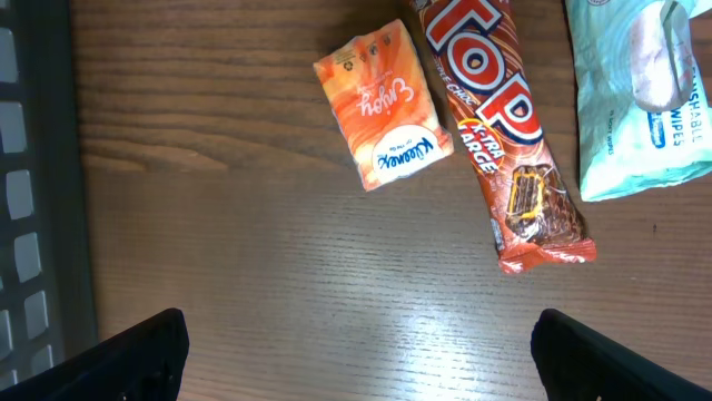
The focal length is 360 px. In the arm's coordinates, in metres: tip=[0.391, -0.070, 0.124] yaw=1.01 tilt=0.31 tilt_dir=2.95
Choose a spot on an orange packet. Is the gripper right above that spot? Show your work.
Orange packet: pixel (372, 78)
Spot straight below the gripper: (382, 220)
Error right in the picture ≈ -0.006 m
Error up in the picture ≈ 0.080 m
Picture right, in the arm's axes = (cos(yaw), sin(yaw)) = (cos(1.01), sin(1.01)) = (0.532, 0.847)
Picture up, in the arm's axes = (-sin(yaw), cos(yaw)) = (-0.847, 0.532)
Move = error right * picture right + error up * picture up = -0.006 * (0.532, 0.847) + 0.080 * (-0.847, 0.532) = (-0.071, 0.037) m
New position = tip + move = (0.391, -0.070) + (-0.071, 0.037) = (0.320, -0.033) m
Length of the move = sqrt((-0.071)^2 + 0.037^2) = 0.080 m
Lined up (within 0.02 m)? 0.080 >= 0.02, so no
